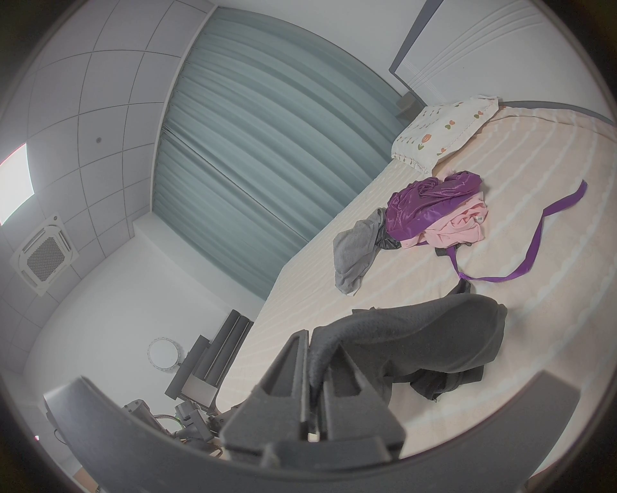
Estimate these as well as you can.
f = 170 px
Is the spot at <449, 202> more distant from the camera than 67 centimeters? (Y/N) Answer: N
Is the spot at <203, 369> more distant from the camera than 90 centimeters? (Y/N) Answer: Y
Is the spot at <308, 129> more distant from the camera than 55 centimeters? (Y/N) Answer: Y
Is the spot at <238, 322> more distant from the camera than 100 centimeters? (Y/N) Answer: Y
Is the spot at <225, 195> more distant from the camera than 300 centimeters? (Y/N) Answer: N
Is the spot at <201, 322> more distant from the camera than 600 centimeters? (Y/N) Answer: N
